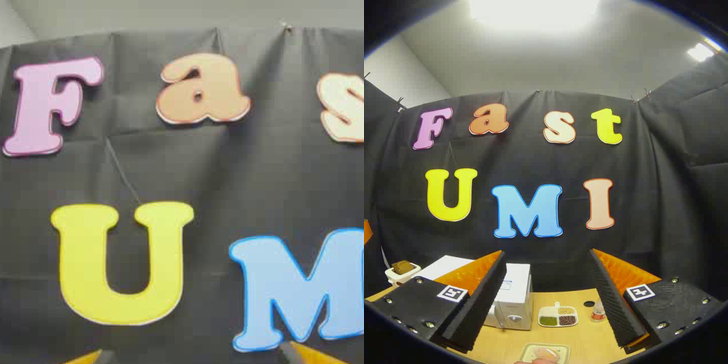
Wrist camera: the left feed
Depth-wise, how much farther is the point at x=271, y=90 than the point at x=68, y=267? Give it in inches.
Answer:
7.2 inches
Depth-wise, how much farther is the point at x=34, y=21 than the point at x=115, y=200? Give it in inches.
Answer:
66.8 inches
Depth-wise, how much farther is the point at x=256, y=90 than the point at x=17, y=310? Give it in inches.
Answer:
8.7 inches
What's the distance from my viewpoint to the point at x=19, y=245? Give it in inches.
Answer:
31.8 inches
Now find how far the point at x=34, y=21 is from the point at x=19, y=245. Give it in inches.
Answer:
101.3 inches
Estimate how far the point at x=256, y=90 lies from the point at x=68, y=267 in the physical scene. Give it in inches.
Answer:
28.5 inches
